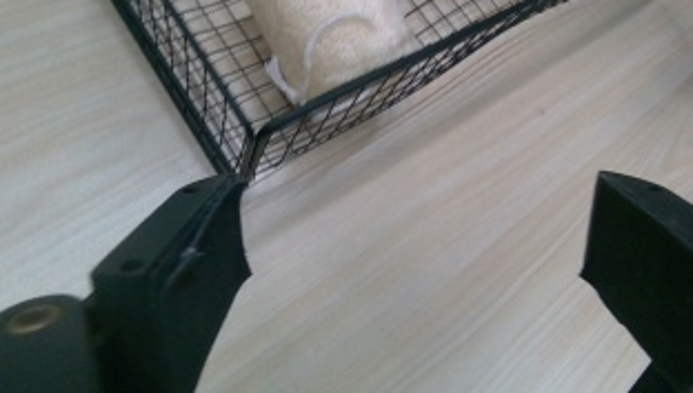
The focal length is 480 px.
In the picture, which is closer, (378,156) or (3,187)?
(3,187)

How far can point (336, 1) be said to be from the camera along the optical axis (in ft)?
0.63

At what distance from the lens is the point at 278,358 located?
0.697 feet

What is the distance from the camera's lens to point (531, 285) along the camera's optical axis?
0.26m

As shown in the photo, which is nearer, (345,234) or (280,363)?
(280,363)

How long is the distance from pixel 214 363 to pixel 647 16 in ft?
1.23

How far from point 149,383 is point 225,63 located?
0.636ft

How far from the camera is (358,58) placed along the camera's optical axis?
190mm

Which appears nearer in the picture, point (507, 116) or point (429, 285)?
point (429, 285)

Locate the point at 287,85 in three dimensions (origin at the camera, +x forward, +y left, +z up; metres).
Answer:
(0.207, 0.025, 0.048)

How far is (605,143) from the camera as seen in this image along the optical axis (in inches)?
11.80

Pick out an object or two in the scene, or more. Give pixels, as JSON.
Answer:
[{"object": "mesh wall", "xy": [174, 49]}]

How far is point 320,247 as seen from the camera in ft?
0.75

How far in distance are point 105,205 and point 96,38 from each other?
0.08 metres

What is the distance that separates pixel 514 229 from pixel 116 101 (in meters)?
0.21

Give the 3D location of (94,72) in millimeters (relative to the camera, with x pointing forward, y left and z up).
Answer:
(218, 113, 56)

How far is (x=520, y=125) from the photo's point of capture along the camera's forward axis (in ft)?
0.93

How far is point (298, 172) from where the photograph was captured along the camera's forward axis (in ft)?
0.77
